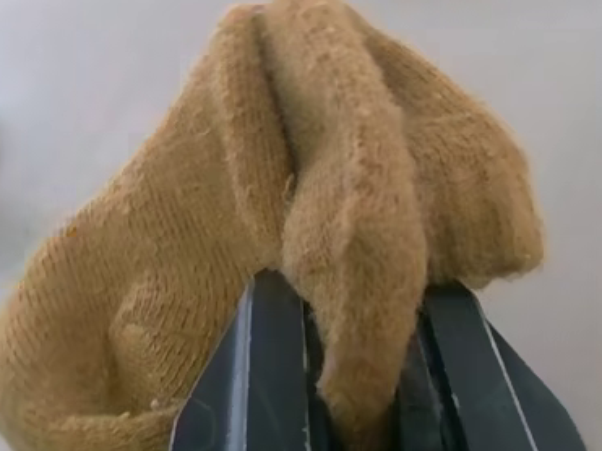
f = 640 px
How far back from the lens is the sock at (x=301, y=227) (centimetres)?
~7.8 centimetres.
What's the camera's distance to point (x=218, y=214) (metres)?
~0.102 metres.
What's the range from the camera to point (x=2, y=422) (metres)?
~0.093 metres.
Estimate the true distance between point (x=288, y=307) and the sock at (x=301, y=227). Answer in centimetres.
~1.1 centimetres.
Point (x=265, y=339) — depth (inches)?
~2.6 inches.
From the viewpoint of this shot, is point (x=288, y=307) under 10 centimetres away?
Yes.
